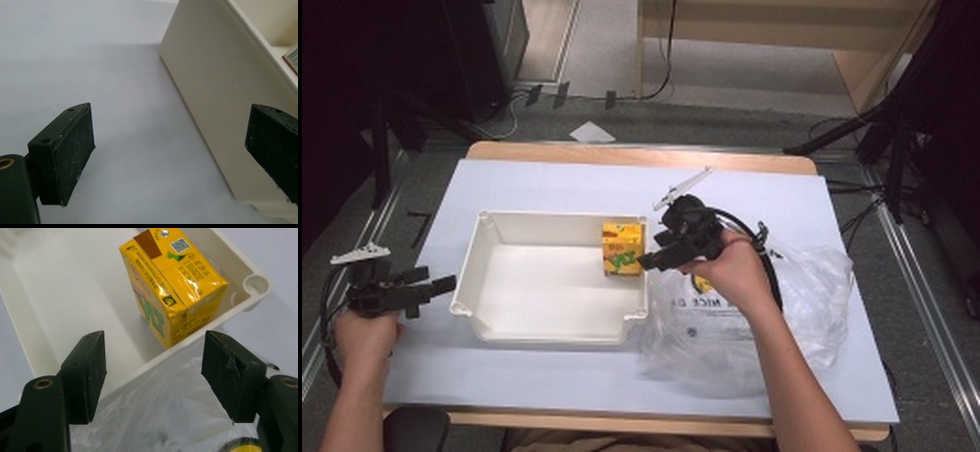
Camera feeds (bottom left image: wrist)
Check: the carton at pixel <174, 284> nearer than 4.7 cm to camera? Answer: No
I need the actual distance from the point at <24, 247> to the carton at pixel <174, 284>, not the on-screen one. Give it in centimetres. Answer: It's about 27.3 cm.
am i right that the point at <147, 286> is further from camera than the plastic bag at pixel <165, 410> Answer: No
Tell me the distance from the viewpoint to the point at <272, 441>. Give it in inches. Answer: 2.5 in or so.
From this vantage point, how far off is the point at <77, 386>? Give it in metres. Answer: The depth is 0.070 m.
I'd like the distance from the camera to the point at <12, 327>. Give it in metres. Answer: It's about 0.251 m away.
